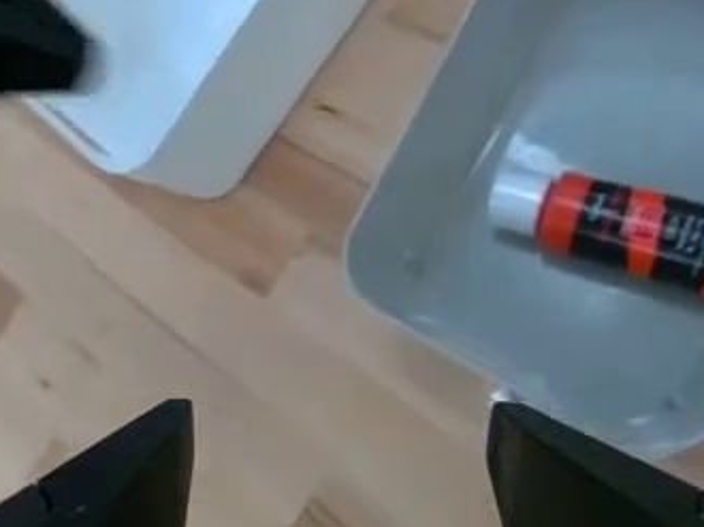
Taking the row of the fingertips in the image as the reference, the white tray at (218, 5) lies above it.
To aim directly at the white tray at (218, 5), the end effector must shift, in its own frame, up.
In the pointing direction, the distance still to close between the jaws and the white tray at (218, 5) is 34 centimeters.
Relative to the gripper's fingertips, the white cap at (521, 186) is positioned 9 centimeters right, 0 centimeters up and 20 centimeters forward.
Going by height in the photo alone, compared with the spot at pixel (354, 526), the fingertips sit higher.
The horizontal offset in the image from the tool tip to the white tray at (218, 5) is 5 centimeters left.
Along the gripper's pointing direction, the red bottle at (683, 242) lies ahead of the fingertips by 16 centimeters.
